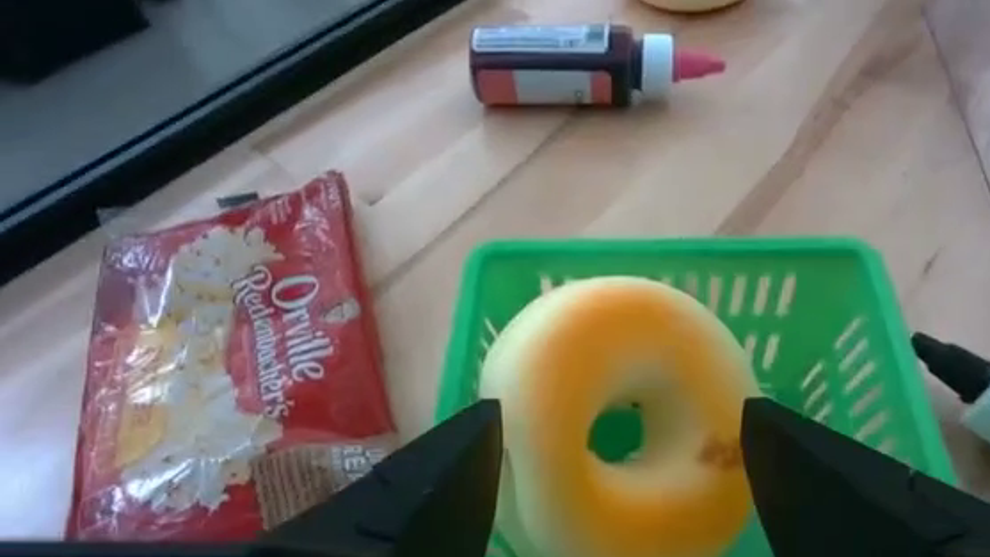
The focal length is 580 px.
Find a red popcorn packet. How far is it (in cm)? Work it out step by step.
Location: (215, 378)
Edge pixels: (83, 399), (377, 337)
Size in the image = √((377 − 83)² + (399 − 337)²) = 300 px
True size ≈ 9.9 cm
Distance = focal length × true size / size in the image = 580 × 9.9 / 300 = 19.1 cm
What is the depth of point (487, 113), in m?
0.29
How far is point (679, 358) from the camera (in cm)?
14.2
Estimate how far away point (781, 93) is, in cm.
28.2
